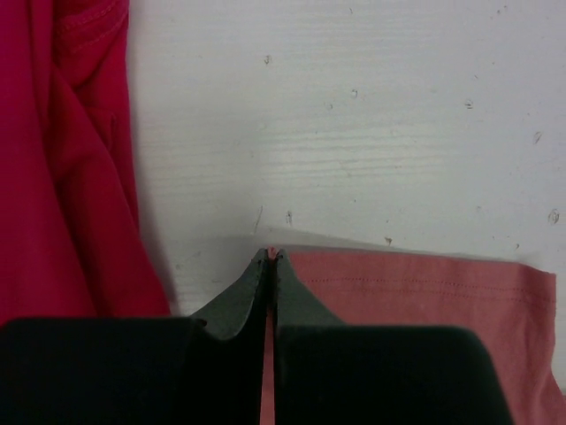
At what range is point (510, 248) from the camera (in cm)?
18.9

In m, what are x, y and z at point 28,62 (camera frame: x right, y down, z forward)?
(-0.091, -0.053, 0.119)

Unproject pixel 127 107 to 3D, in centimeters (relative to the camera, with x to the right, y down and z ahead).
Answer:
(-7.1, -4.7, 15.1)

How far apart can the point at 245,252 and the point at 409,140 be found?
0.329ft

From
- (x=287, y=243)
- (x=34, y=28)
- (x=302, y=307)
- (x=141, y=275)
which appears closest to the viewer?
(x=302, y=307)

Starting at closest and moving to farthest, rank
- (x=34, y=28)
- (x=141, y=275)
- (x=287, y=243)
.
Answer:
(x=34, y=28), (x=141, y=275), (x=287, y=243)

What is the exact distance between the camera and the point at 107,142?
0.14m

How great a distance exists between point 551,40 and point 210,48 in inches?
6.76

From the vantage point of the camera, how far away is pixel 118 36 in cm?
14.3

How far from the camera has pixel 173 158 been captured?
0.16 metres

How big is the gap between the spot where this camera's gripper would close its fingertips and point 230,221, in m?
0.04

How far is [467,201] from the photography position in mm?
182

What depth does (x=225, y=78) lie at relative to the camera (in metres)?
0.16

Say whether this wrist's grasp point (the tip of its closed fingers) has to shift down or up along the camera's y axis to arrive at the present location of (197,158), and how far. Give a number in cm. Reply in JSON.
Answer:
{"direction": "up", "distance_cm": 5.1}

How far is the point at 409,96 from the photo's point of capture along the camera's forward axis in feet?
0.56

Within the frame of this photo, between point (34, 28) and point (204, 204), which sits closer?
point (34, 28)

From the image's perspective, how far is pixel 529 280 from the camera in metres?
0.19

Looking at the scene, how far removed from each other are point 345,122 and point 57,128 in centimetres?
12.2

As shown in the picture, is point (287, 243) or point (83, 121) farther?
point (287, 243)

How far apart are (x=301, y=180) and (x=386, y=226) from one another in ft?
0.17

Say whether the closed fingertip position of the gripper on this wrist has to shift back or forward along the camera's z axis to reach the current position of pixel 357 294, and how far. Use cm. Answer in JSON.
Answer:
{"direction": "forward", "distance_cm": 3.0}

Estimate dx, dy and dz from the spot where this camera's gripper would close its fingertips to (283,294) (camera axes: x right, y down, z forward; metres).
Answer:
(0.007, -0.002, -0.051)

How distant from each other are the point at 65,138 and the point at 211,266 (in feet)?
0.27

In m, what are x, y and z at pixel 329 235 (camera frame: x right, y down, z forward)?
(0.021, 0.010, 0.175)

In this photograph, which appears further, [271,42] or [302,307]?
[271,42]

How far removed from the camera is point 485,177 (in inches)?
7.14

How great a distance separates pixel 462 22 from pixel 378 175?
8.6cm
